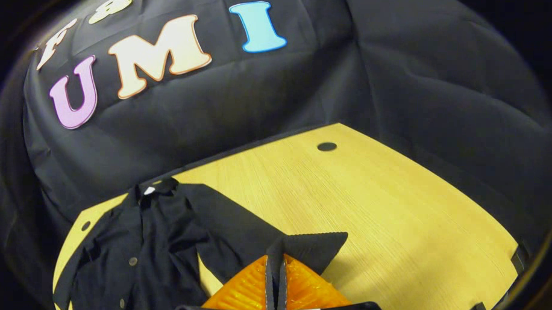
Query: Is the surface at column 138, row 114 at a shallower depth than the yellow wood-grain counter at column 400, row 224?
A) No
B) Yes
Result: A
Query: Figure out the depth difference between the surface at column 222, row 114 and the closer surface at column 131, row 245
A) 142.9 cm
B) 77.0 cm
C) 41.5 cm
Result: C
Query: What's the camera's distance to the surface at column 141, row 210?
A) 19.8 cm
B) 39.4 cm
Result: B
